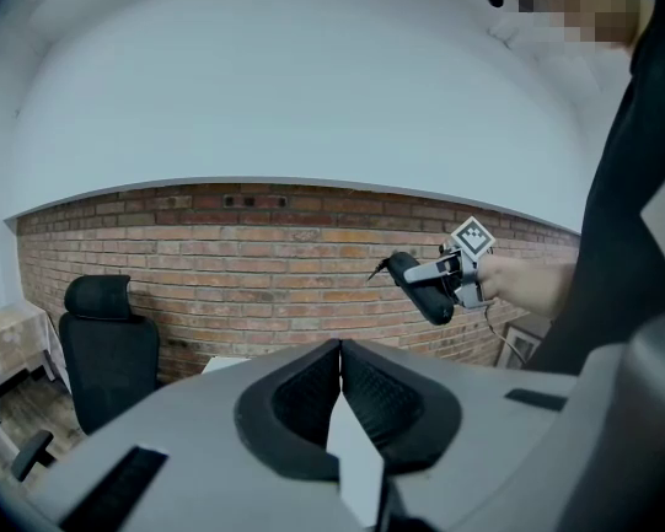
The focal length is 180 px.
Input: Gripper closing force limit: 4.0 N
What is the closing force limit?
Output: 4.0 N
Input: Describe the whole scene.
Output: A gripper's dark jaws fill the foreground of an indoor room with a brick lower wall and a plain pale upper wall. A person in dark clothes on the right holds out a handheld gripper device. A black office chair and a cloth-covered table are on the left.
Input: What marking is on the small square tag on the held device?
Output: A black and white pixel-like code
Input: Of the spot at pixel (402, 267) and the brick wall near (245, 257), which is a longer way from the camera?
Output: The brick wall near (245, 257)
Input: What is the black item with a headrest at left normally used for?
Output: Sitting on
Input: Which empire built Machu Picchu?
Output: The Inca Empire built Machu Picchu.
